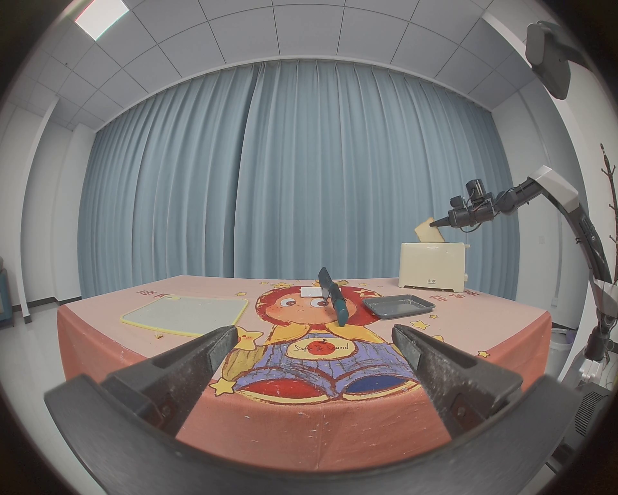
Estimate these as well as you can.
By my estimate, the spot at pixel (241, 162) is 1149 mm from the camera.
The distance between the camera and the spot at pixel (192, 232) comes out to 1199 mm.
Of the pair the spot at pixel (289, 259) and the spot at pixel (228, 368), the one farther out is the spot at pixel (289, 259).
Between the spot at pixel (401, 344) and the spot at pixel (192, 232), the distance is 1516 mm.
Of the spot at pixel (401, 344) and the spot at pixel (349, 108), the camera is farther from the spot at pixel (349, 108).
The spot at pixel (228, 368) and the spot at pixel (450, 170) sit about 1940 mm from each other.
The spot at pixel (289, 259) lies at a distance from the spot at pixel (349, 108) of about 1413 mm.
